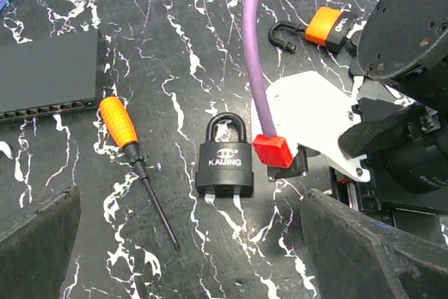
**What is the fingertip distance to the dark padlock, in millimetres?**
207 millimetres

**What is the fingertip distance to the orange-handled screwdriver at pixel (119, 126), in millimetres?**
266 millimetres

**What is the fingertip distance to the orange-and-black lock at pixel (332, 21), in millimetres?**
339 millimetres

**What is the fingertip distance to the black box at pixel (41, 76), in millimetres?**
361 millimetres

